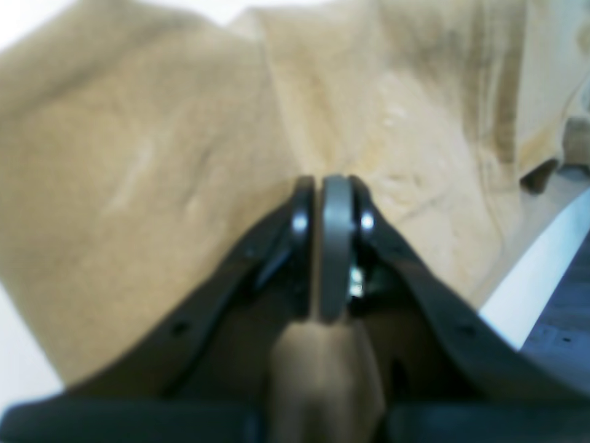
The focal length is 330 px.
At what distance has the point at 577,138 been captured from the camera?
223 mm

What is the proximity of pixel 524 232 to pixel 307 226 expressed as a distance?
0.185 meters

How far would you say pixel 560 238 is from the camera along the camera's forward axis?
235 mm

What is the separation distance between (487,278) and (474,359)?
6.26 inches

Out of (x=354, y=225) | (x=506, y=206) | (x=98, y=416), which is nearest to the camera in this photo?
(x=98, y=416)

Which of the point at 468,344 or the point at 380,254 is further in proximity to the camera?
the point at 380,254

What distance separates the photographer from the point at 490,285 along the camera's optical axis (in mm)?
188

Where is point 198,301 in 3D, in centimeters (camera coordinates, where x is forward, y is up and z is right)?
(7.0, -1.6, -1.9)

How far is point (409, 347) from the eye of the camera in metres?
0.069

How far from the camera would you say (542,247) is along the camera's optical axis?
222 millimetres

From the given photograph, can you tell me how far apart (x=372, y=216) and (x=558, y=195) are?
22.4 cm

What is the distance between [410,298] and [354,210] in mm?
33

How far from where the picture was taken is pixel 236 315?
7.3 centimetres

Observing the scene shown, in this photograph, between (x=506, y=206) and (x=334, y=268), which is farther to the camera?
(x=506, y=206)

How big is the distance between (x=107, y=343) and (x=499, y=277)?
20.2 centimetres

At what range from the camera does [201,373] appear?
58 mm

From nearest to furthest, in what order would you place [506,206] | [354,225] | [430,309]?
[430,309]
[354,225]
[506,206]

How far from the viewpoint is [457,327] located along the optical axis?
59 millimetres

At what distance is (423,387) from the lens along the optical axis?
0.063m

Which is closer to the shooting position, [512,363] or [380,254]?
[512,363]

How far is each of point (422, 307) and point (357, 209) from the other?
0.124 feet

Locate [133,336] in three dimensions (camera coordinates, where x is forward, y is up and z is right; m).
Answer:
(0.101, -0.033, -0.047)

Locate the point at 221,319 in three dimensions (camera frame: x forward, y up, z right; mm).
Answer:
(66, -19, -14)
